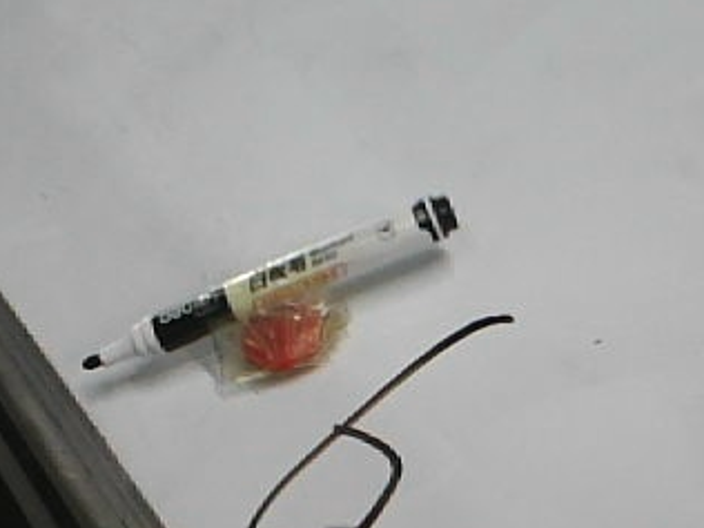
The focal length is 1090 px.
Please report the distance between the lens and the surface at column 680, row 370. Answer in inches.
Estimated at 12.9 inches.
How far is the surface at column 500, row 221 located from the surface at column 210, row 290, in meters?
approx 0.103 meters
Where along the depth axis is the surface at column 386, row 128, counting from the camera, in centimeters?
Around 42.3 centimeters.
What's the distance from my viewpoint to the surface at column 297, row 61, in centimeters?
Looks like 46.0 centimeters.
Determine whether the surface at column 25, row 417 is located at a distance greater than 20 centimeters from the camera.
Yes
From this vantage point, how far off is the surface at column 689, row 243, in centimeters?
The camera is 35.2 centimeters from the surface at column 689, row 243.
